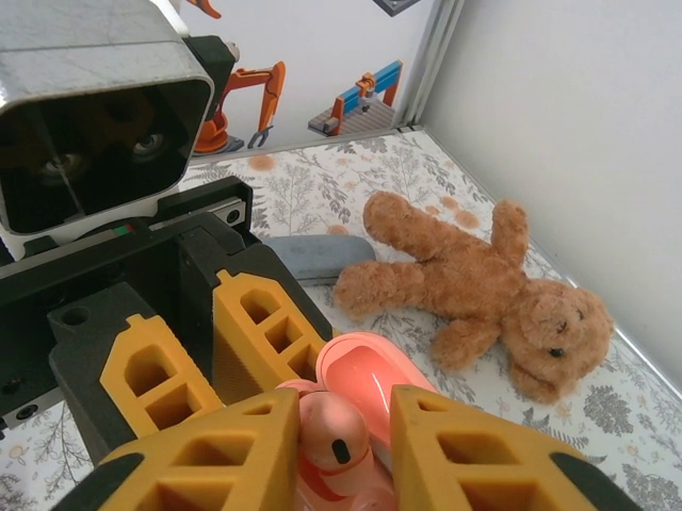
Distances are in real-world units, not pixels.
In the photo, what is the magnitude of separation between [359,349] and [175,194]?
87mm

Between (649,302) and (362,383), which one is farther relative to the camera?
(649,302)

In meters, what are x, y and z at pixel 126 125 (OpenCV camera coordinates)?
(-0.041, -0.025, 0.080)

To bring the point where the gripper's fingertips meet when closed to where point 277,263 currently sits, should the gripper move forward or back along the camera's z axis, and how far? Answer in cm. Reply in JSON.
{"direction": "forward", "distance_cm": 4.2}

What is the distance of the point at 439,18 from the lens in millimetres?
704

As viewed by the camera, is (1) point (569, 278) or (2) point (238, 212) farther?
(1) point (569, 278)

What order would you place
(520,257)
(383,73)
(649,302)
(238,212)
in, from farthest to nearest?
(383,73) → (649,302) → (520,257) → (238,212)

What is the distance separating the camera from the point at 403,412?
78 mm

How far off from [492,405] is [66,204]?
1.546ft

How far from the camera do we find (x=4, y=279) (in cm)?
10.4

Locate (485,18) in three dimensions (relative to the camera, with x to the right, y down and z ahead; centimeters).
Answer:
(24.0, -39.6, 69.8)

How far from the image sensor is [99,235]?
0.121 m

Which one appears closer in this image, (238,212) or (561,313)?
(238,212)

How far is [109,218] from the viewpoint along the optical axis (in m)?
0.125

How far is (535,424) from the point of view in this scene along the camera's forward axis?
45.7cm

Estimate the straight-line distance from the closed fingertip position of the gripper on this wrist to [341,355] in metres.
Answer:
0.013

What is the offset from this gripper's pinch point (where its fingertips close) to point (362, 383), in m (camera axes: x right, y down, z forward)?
(0.005, -0.002, 0.010)

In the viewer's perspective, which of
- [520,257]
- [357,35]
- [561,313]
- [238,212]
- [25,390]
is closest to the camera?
[25,390]

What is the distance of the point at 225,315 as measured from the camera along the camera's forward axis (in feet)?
0.398

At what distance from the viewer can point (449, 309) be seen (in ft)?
1.608

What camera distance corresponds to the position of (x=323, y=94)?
0.736 metres

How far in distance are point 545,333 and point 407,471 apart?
41.5 cm

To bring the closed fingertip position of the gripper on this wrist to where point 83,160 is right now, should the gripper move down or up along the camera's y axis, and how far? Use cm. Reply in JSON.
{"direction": "up", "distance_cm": 5.2}

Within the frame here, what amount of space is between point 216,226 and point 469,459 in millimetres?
100

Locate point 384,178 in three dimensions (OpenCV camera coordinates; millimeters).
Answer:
(69, -125, 686)

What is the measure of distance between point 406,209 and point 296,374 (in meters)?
0.387

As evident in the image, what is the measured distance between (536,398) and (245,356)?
44.3cm
